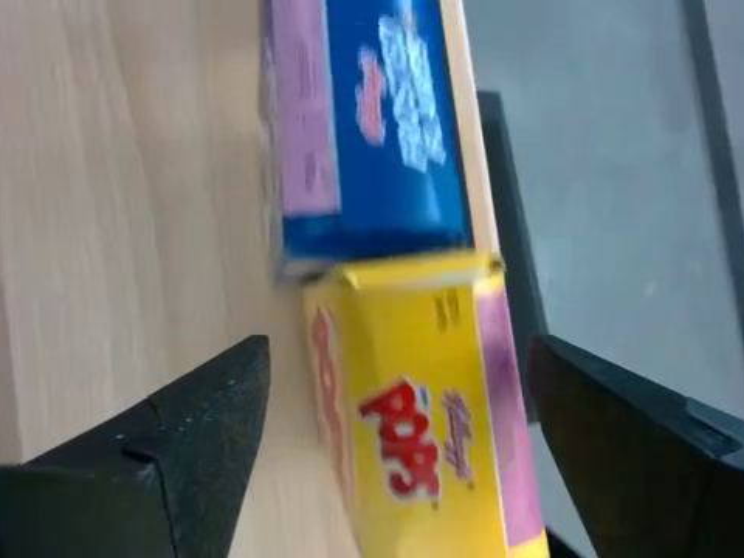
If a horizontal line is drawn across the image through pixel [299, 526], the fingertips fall above it.
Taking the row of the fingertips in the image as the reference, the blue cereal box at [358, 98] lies above it.
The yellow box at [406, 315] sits 1.1 centimetres from the gripper's fingertips.
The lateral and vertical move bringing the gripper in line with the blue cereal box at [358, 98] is 1.2 centimetres to the left and 5.3 centimetres up.
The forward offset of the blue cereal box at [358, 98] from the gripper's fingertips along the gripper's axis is 1.9 centimetres.
